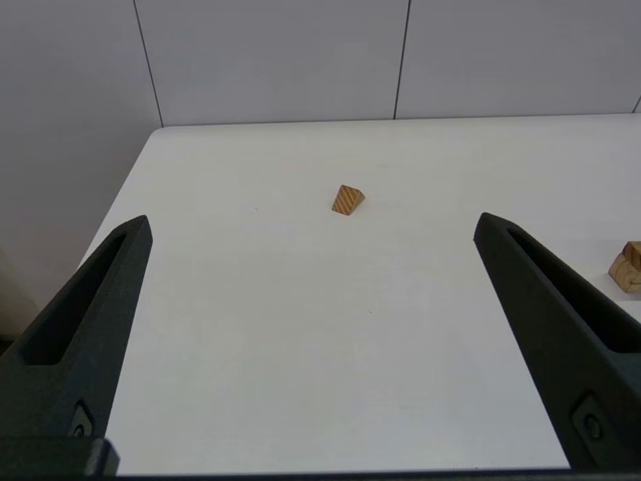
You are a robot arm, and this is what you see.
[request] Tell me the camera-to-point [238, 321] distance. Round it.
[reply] approx. 41 centimetres
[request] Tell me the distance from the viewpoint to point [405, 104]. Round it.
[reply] approx. 74 centimetres
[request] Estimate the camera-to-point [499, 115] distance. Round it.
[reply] approx. 76 centimetres
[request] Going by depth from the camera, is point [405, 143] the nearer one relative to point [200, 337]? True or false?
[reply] false
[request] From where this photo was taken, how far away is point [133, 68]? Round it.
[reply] approx. 67 centimetres
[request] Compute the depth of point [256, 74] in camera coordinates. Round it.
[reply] approx. 69 centimetres
